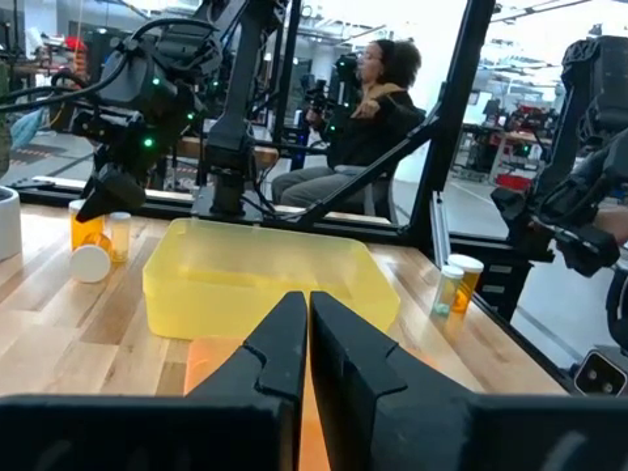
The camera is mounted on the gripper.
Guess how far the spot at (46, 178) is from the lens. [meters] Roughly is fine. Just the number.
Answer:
0.77
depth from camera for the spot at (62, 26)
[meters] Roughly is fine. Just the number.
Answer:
3.95
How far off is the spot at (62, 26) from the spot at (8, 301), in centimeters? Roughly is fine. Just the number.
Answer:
467
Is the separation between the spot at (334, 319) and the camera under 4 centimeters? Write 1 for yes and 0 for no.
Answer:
0
